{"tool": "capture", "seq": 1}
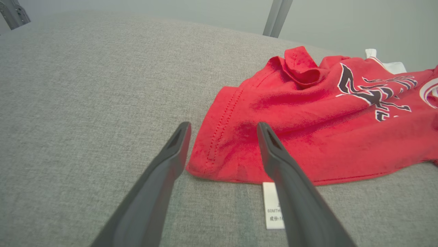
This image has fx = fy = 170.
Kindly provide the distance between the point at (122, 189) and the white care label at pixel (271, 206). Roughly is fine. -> 11 centimetres
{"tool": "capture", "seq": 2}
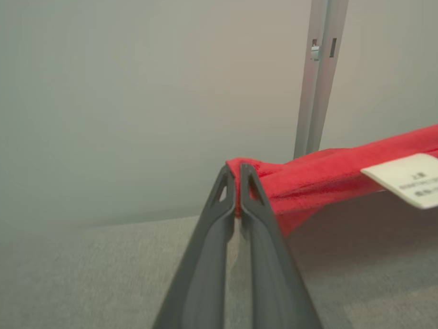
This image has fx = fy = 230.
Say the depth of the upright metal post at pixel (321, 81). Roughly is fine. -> 45 centimetres
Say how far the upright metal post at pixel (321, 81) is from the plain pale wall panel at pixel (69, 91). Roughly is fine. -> 47 centimetres
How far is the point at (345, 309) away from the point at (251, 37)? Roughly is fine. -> 41 centimetres
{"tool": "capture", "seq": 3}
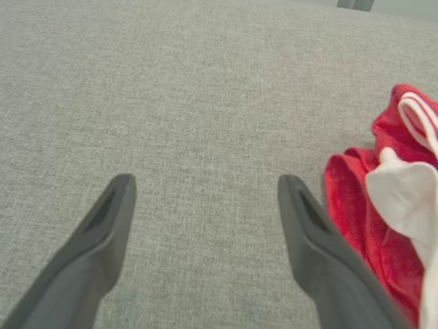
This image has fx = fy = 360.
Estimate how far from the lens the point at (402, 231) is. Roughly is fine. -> 14 centimetres
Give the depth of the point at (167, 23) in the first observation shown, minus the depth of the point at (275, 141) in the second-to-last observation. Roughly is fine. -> -18 centimetres
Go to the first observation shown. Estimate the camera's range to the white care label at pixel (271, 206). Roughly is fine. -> 12 centimetres
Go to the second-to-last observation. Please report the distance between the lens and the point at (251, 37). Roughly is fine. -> 40 centimetres
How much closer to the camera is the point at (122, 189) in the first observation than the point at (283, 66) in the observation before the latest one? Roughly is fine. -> 31 centimetres
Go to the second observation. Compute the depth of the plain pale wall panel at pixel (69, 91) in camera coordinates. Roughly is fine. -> 41 centimetres
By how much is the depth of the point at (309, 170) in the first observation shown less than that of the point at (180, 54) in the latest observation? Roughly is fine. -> 12 centimetres
